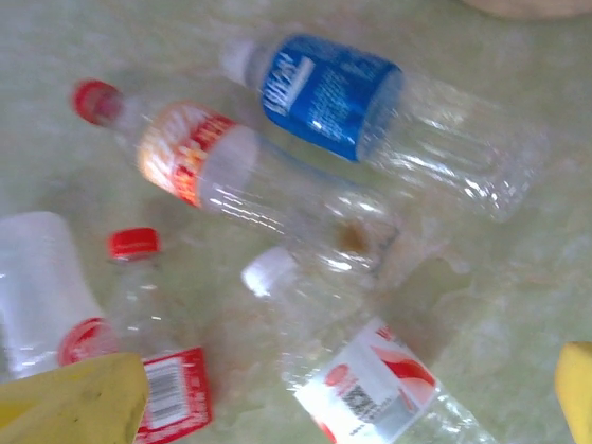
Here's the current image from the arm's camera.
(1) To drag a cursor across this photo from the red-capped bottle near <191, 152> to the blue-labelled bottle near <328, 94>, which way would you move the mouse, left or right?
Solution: right
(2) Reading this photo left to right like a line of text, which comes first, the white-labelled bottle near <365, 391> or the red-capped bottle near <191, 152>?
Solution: the red-capped bottle
